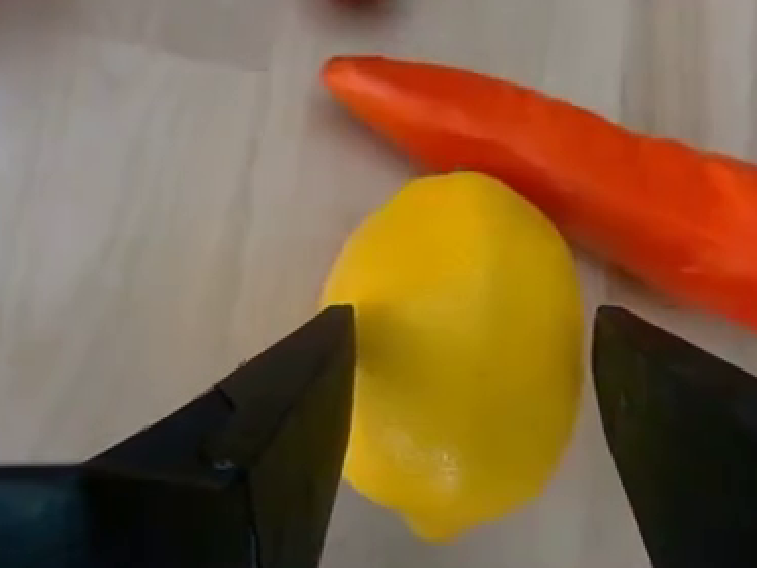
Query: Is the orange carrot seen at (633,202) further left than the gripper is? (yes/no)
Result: No.
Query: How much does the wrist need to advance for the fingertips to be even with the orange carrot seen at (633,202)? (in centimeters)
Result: 4.4 cm.
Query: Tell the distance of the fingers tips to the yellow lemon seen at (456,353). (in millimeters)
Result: 5 mm.
